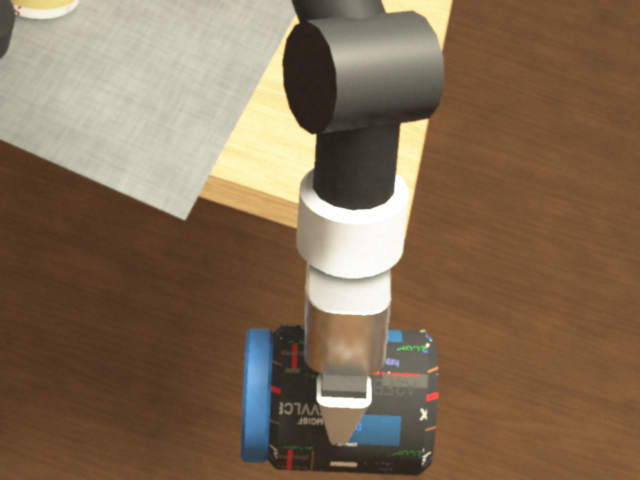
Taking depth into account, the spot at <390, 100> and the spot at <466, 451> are 1.38 meters apart.
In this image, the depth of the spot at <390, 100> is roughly 1.06 meters.
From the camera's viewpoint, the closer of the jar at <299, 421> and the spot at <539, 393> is the jar at <299, 421>.
